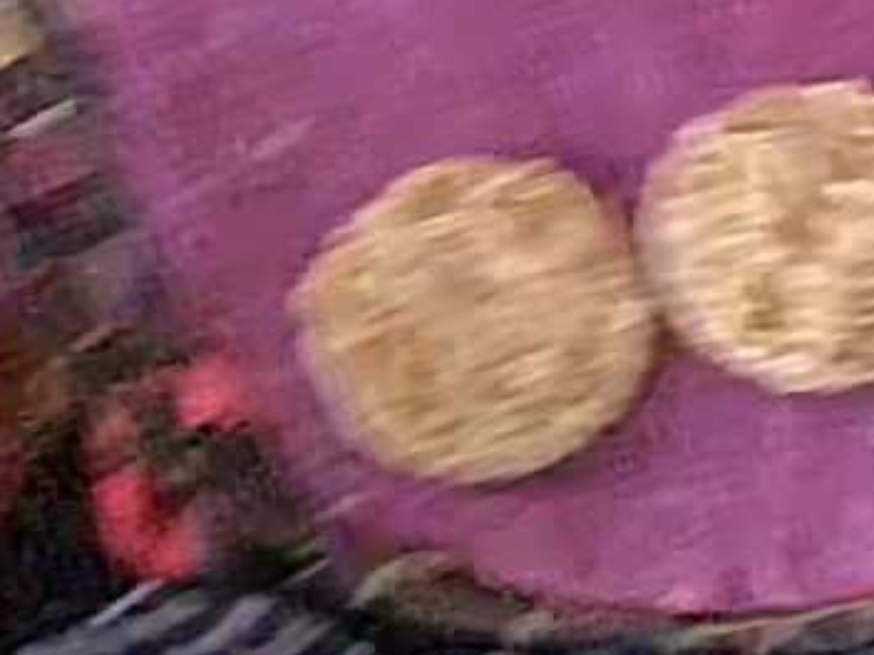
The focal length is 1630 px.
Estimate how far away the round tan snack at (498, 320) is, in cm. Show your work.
Endpoints: (291, 320), (659, 320)
Physical size ≈ 8.7 cm
Size in pixels = 659 - 291 = 368 px
Depth = focal length * physical size / size in pixels = 1630 * 8.7 / 368 = 38.5 cm
